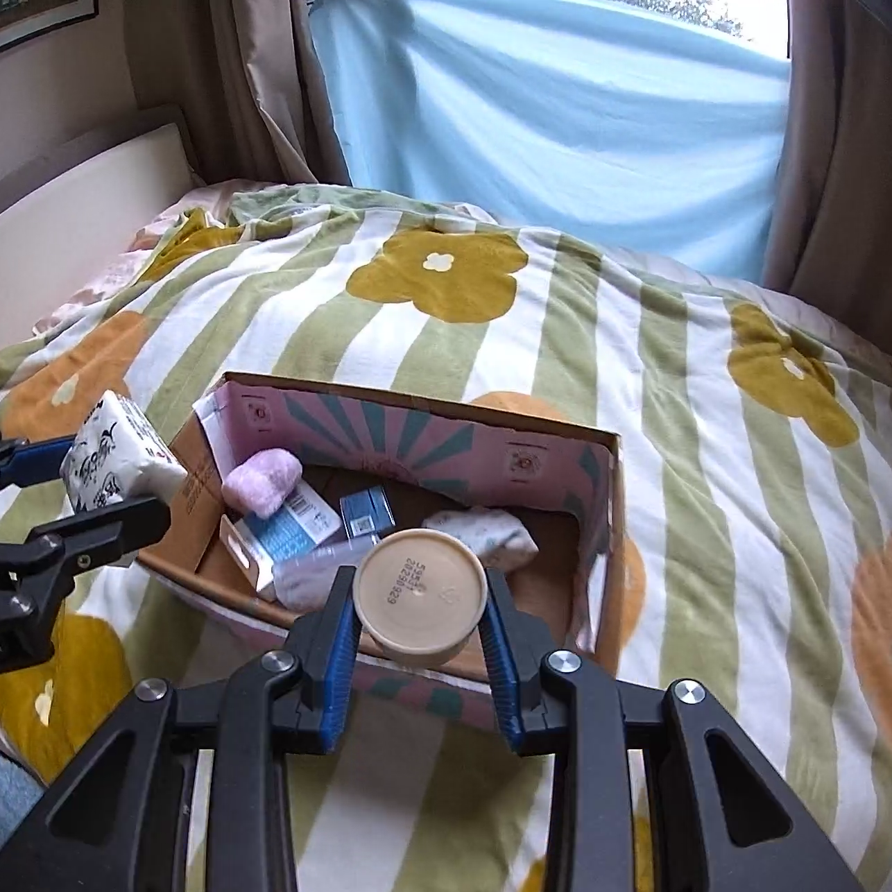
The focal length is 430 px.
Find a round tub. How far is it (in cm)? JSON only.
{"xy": [420, 590], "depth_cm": 10.5}
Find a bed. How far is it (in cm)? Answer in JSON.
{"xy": [729, 444], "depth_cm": 37.2}
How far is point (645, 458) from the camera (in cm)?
35.8
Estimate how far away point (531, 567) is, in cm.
30.7
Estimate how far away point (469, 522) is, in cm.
29.5
